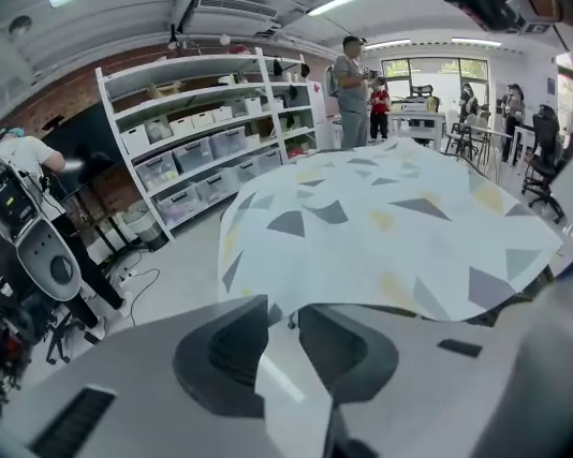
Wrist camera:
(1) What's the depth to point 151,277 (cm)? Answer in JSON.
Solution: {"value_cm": 123.4}
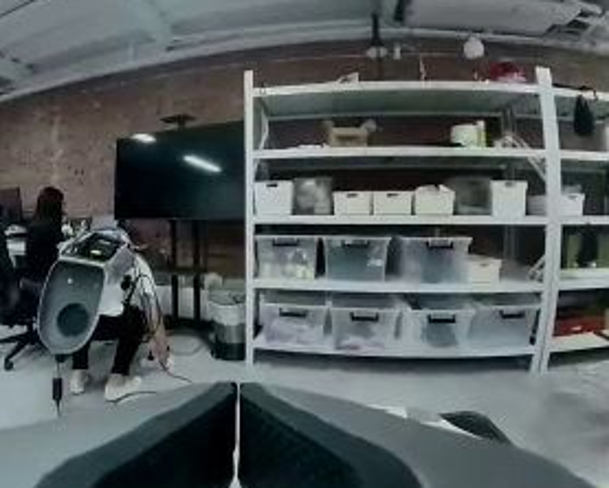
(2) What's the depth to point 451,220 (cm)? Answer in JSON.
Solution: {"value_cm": 203.6}
